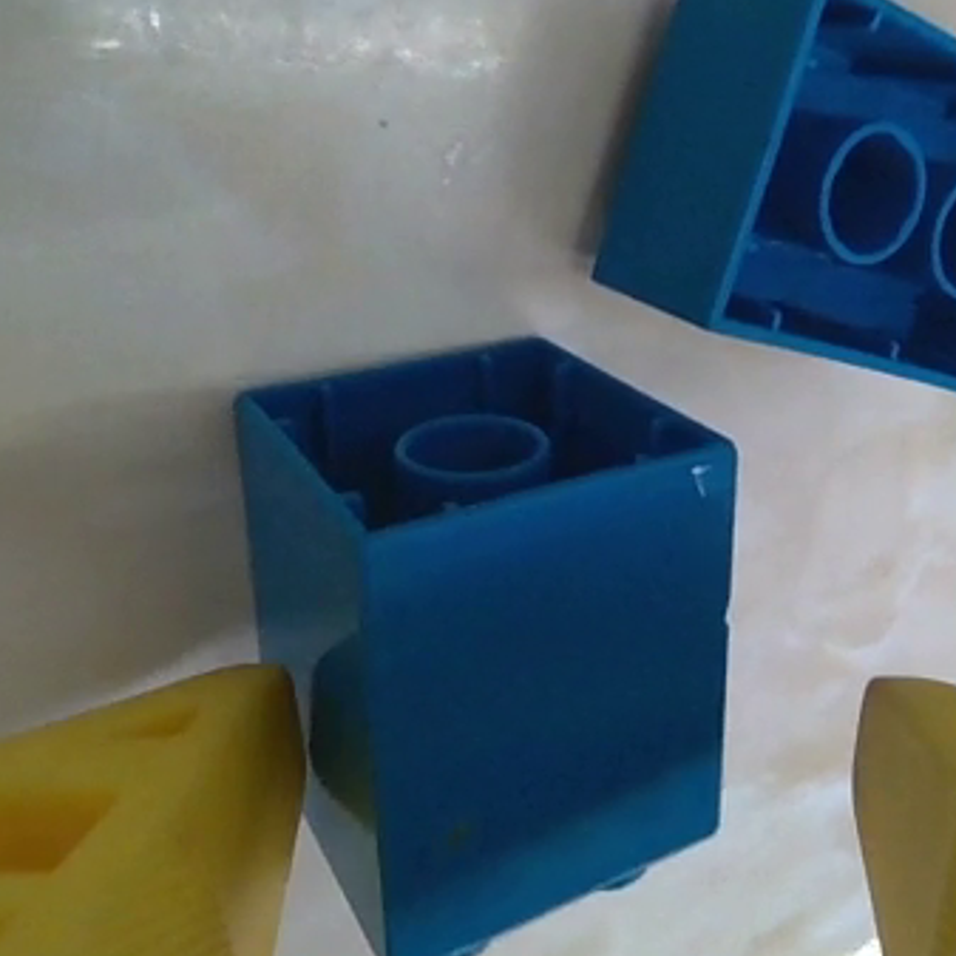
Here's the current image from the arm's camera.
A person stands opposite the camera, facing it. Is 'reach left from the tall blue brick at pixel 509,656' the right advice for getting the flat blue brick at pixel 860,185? yes
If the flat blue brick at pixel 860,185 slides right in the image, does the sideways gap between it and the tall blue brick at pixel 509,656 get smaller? no
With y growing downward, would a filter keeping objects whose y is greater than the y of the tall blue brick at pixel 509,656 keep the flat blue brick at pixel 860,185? no
